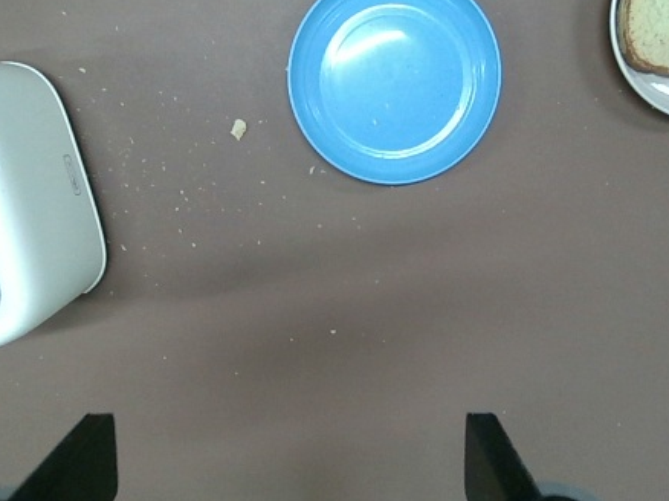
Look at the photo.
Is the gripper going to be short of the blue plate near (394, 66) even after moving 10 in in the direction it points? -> Yes
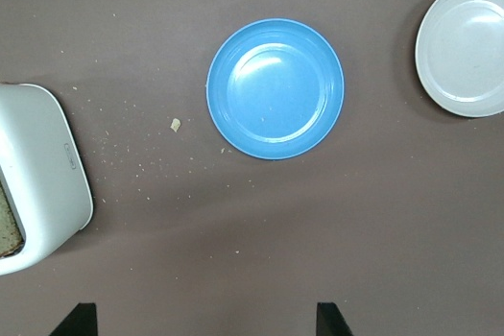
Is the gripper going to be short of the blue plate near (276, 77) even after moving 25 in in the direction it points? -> No
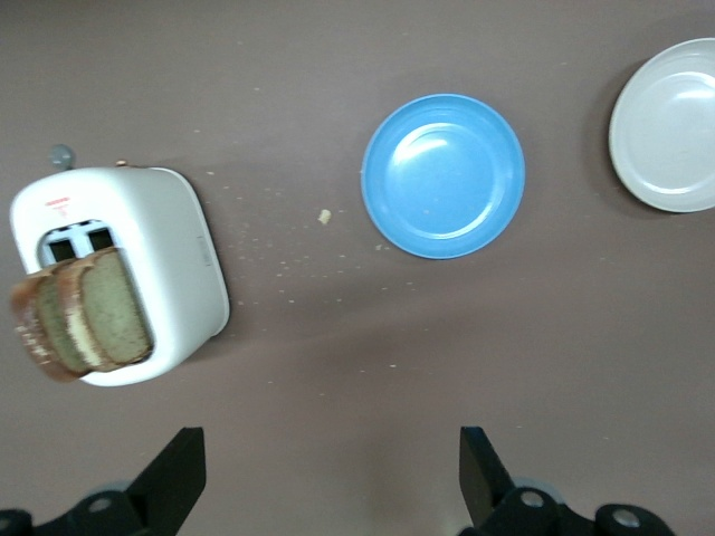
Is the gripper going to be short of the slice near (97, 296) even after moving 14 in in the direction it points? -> No
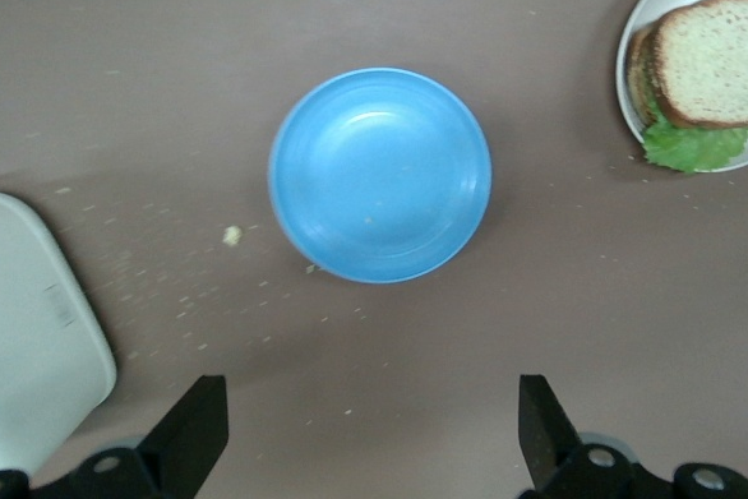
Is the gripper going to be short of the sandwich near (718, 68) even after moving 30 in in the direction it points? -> No
